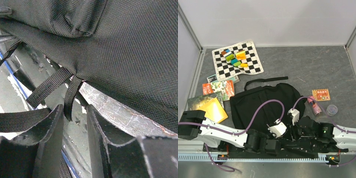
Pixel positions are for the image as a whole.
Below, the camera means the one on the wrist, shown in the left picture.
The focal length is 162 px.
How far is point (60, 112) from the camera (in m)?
0.120
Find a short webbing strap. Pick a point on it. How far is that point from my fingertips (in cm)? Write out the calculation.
Where the fingertips would meet: at (74, 107), depth ≈ 15.0 cm
Short webbing strap: at (48, 86), depth ≈ 15.6 cm
Forward = object depth - fingertip depth = 15.6 - 15.0 = 0.6 cm
Right of the fingertips ≈ -2.6 cm
Down from the fingertips ≈ -1.9 cm
Distance = √(forward² + right² + down²) = √(0.6² + (-2.6)² + (-1.9)²) = 3.3 cm
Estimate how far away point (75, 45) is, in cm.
15.3
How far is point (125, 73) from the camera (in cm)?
13.2
